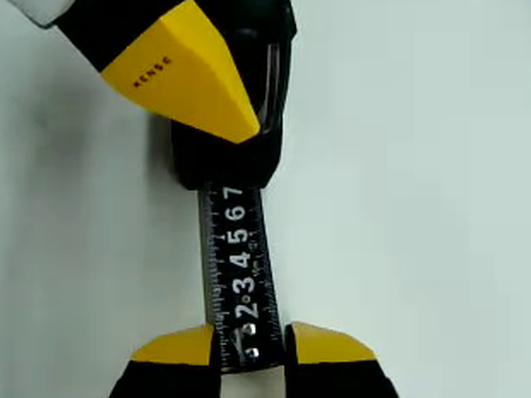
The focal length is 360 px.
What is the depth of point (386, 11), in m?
0.252
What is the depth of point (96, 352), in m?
0.116
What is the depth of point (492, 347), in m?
0.121
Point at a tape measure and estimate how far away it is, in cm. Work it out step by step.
Pixel: (240, 292)
Edges: (205, 282), (271, 271)
Size in the image = √((271 − 205)² + (282 − 271)²) = 67 px
Actual size ≈ 2.3 cm
Distance = focal length × actual size ÷ size in the image = 360 × 2.3 ÷ 67 = 12.4 cm
